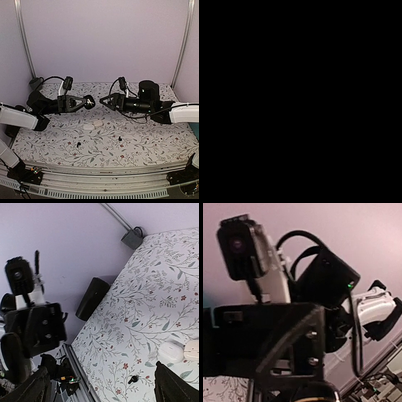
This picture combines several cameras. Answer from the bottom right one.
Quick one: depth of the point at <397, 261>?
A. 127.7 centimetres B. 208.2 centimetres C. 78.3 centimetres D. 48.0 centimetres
C

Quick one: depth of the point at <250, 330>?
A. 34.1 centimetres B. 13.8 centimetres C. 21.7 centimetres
C

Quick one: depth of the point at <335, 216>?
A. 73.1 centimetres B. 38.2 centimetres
A

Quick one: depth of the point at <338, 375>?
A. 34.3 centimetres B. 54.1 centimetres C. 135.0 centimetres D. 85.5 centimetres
D

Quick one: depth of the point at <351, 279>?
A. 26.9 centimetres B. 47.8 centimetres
A

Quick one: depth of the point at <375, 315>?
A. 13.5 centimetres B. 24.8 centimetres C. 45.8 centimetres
C

